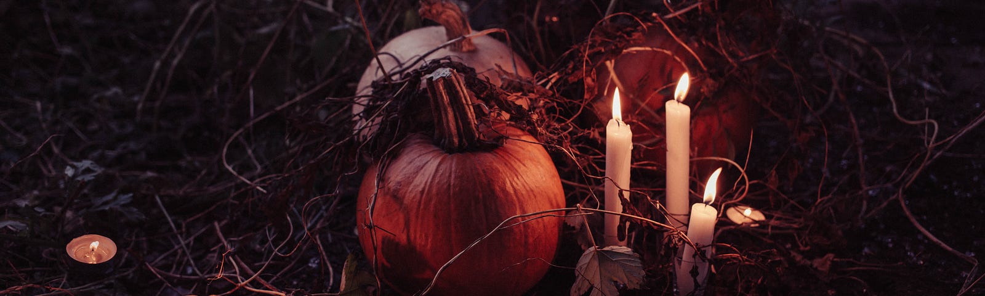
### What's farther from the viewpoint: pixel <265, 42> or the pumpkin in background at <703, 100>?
That would be pixel <265, 42>.

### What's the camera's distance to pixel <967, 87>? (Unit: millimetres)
Close to 976 mm.

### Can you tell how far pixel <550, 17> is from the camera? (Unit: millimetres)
Roughly 818 mm.

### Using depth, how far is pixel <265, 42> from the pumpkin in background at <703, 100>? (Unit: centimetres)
I'd say 54.3 cm.

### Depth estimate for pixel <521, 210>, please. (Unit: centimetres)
Around 61.5 cm.

